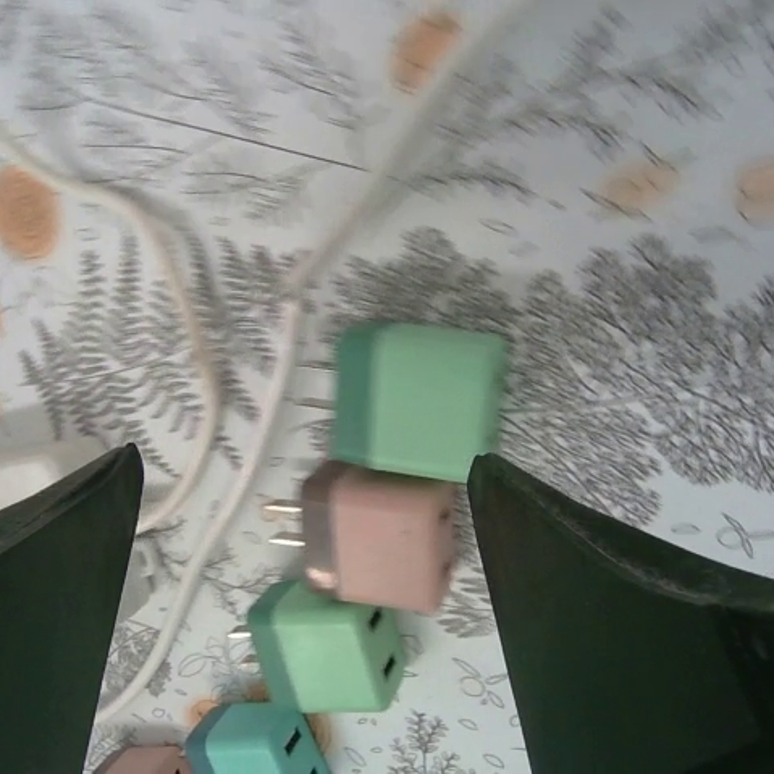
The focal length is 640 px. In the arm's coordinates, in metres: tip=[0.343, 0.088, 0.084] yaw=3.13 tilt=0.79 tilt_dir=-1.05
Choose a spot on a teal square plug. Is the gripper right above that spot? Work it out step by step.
Teal square plug: pixel (332, 656)
Where the gripper would land: (367, 425)
Error right in the picture ≈ -0.013 m
Error up in the picture ≈ -0.082 m
Picture right, in the arm's axes = (cos(yaw), sin(yaw)) = (cos(3.13), sin(3.13)) = (-1.000, 0.012)
Picture up, in the arm's axes = (-sin(yaw), cos(yaw)) = (-0.012, -1.000)
Move = error right × picture right + error up × picture up = -0.013 × (-1.000, 0.012) + (-0.082) × (-0.012, -1.000) = (0.014, 0.082) m
Goal = tip + move = (0.343, 0.088) + (0.014, 0.082) = (0.357, 0.170) m
Distance to move = √(0.014² + 0.082²) = 0.083 m
Lined up (within 0.02 m)? 0.083 ≥ 0.02, so no
